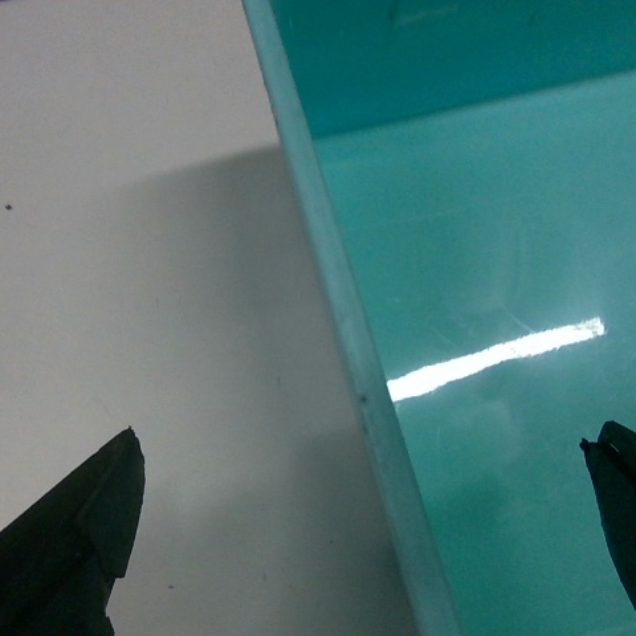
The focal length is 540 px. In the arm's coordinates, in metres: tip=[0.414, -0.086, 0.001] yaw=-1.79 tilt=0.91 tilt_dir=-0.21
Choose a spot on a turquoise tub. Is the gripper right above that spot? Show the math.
Turquoise tub: at (512, 166)
Spot straight below the gripper: (368, 451)
Offset right in the image: about 0.059 m
Offset up in the image: about 0.105 m
Image right, in the arm's axes = (cos(yaw), sin(yaw)) = (cos(-1.79), sin(-1.79)) = (-0.217, -0.976)
Image up, in the arm's axes = (-sin(yaw), cos(yaw)) = (0.976, -0.217)
Move = offset right * image right + offset up * image up = 0.059 * (-0.217, -0.976) + 0.105 * (0.976, -0.217) = (0.090, -0.080) m
Goal = tip + move = (0.414, -0.086) + (0.090, -0.080) = (0.504, -0.166) m
Distance to move = sqrt(0.090^2 + (-0.080)^2) = 0.120 m
Lined up (within 0.02 m)? 0.120 >= 0.02, so no
